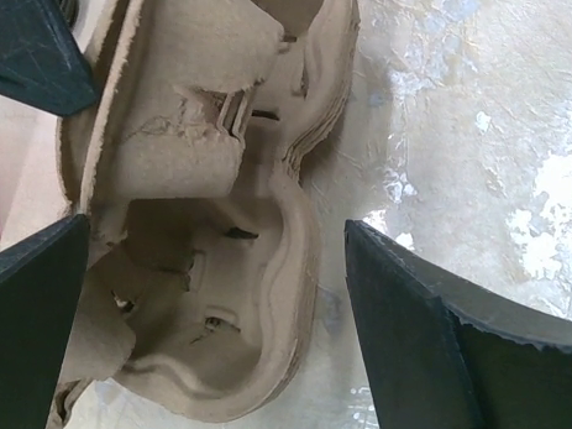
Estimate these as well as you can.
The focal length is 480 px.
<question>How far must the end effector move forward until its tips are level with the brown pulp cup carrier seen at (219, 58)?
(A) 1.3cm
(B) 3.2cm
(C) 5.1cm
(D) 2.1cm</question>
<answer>(B) 3.2cm</answer>
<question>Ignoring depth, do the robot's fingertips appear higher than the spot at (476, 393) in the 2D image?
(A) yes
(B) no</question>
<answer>(A) yes</answer>
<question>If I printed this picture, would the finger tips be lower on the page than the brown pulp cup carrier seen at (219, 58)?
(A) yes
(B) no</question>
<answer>(A) yes</answer>
